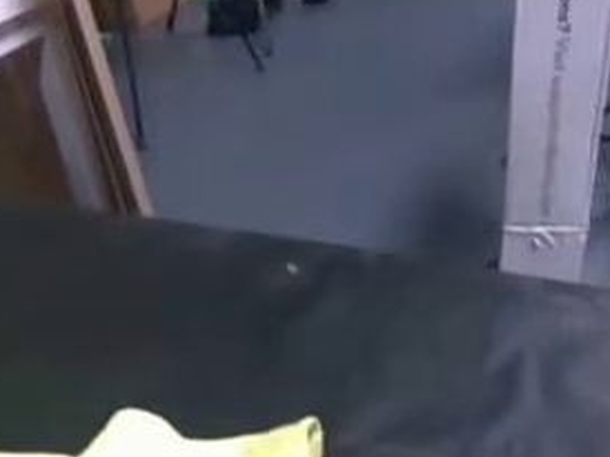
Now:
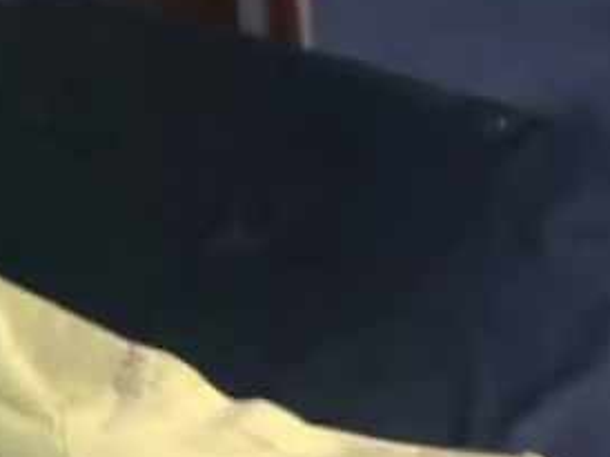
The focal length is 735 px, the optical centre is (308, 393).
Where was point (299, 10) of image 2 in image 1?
[116, 131]
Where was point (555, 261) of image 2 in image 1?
out of view
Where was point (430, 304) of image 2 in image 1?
out of view
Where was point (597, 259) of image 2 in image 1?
out of view
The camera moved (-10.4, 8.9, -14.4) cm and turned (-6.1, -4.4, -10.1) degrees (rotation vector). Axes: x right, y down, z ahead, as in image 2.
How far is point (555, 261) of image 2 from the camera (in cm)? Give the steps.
Same point in image 1: out of view, so can't triangulate
Depth ≈ 41.9 cm
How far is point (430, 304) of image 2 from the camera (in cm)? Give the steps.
Same point in image 1: out of view, so can't triangulate
Depth ≈ 39.8 cm
